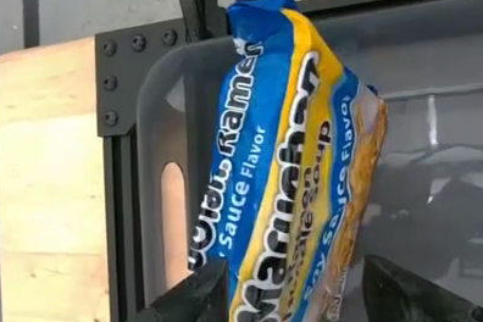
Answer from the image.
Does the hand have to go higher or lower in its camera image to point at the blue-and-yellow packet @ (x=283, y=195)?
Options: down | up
up
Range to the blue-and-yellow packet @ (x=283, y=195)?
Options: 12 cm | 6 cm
12 cm
